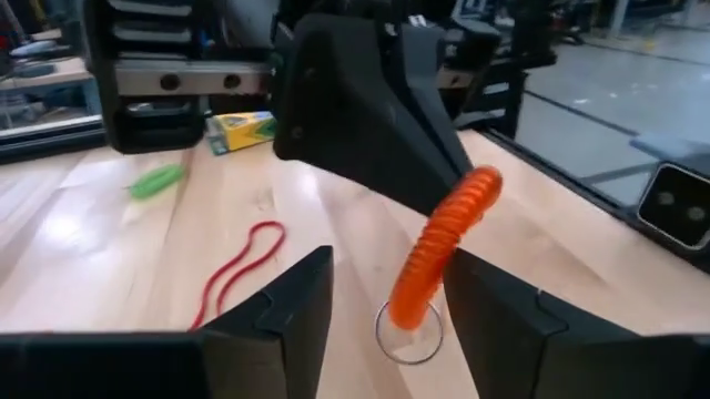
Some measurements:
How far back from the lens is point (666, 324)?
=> 18.7 centimeters
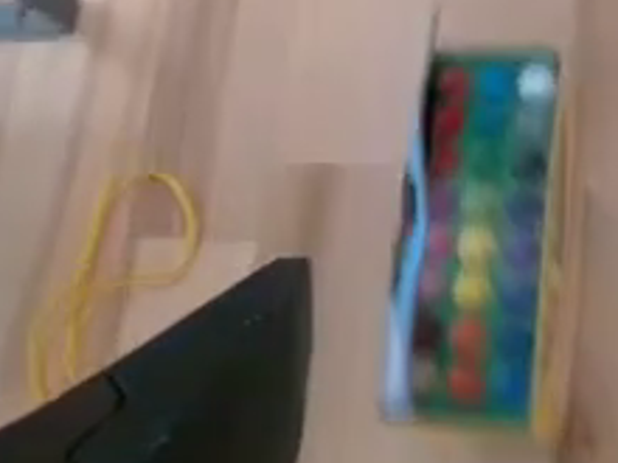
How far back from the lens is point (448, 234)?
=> 16.6 centimeters
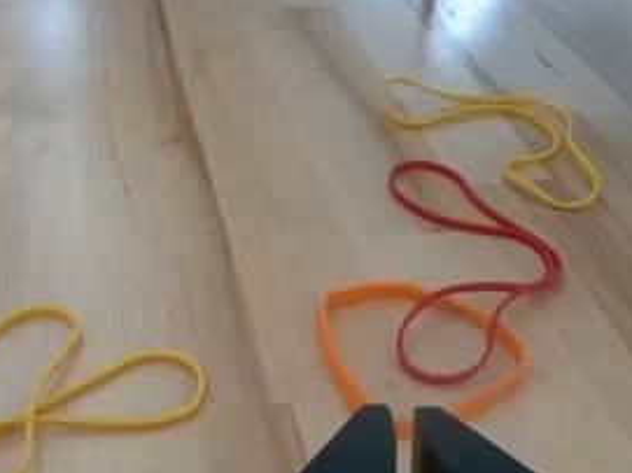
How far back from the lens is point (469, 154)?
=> 31.4 centimeters
